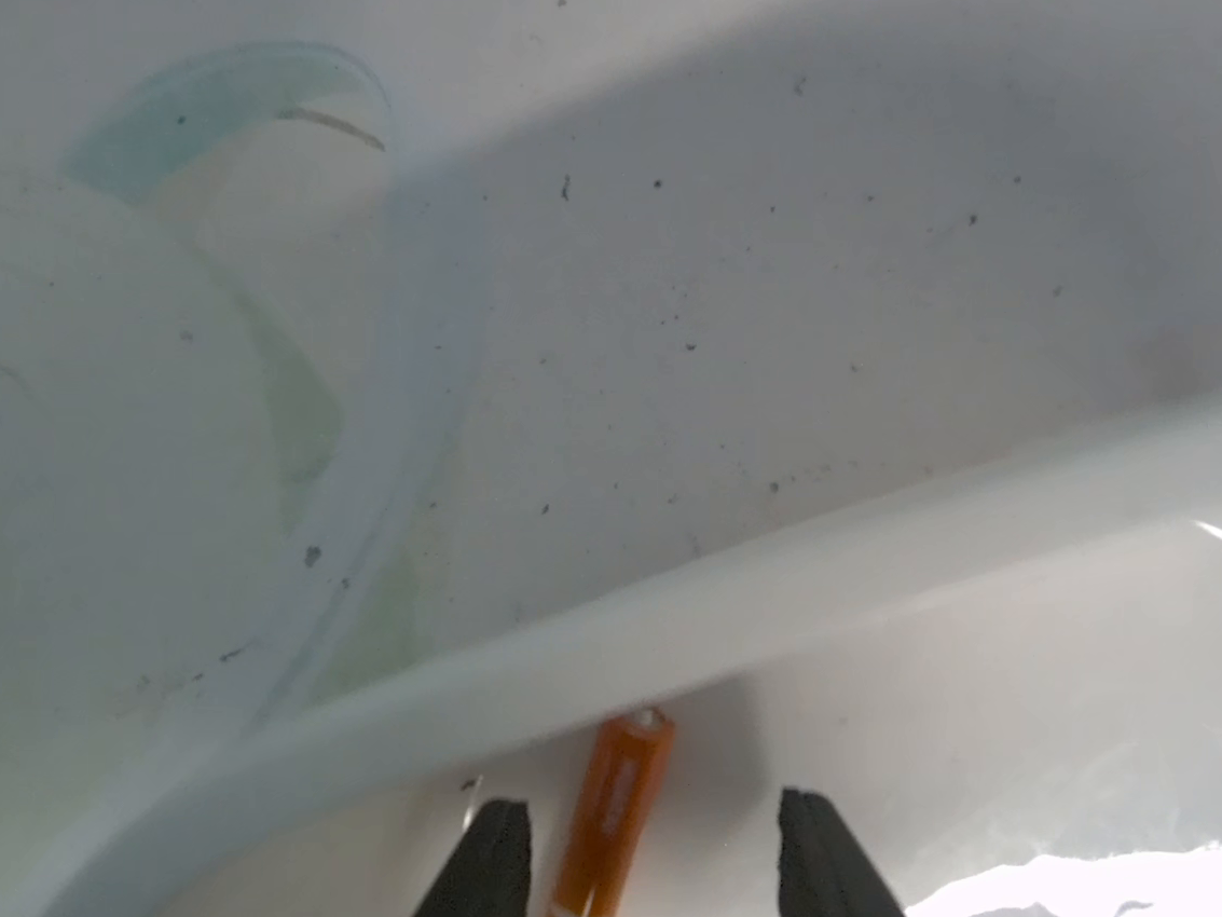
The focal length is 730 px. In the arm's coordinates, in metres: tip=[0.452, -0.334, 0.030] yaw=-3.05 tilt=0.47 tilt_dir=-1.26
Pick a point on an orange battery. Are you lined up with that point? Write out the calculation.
Orange battery: pixel (635, 739)
Spot straight below the gripper: (664, 760)
Offset right in the picture ≈ -0.004 m
Offset up in the picture ≈ 0.002 m
Picture right, in the arm's axes = (cos(yaw), sin(yaw)) = (cos(-3.05), sin(-3.05)) = (-0.996, -0.091)
Picture up, in the arm's axes = (-sin(yaw), cos(yaw)) = (0.091, -0.996)
Move = offset right · picture right + offset up · picture up = -0.004 · (-0.996, -0.091) + 0.002 · (0.091, -0.996) = (0.004, -0.002) m
New position = tip + move = (0.452, -0.334) + (0.004, -0.002) = (0.456, -0.336) m
Distance to move = √(0.004² + (-0.002)²) = 0.004 m
Lined up (within 0.02 m)? 0.004 < 0.02, so yes
